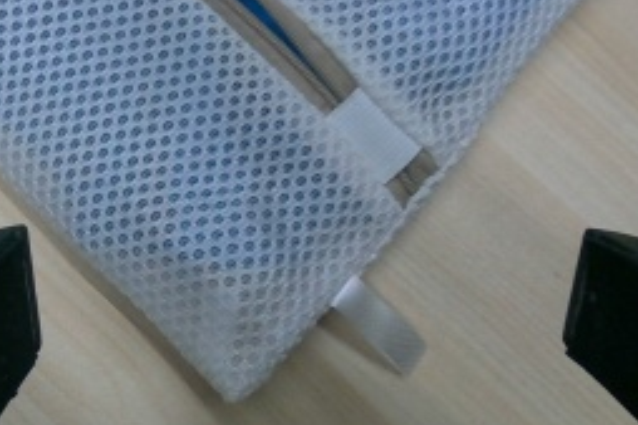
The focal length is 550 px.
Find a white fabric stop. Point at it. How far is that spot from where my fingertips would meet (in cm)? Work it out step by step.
Where the fingertips would meet: at (295, 242), depth: about 11.2 cm
White fabric stop: at (375, 137), depth: about 15.7 cm
Ahead = object depth - fingertip depth = 15.7 - 11.2 = 4.5 cm
Right of the fingertips: about 2.6 cm
Down from the fingertips: about -2.8 cm
Distance = sqrt(ahead^2 + right^2 + down^2) = sqrt(4.5^2 + 2.6^2 + (-2.8)^2) = 5.9 cm
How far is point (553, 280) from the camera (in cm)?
16.0
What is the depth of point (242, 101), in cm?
15.2
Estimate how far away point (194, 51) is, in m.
0.154
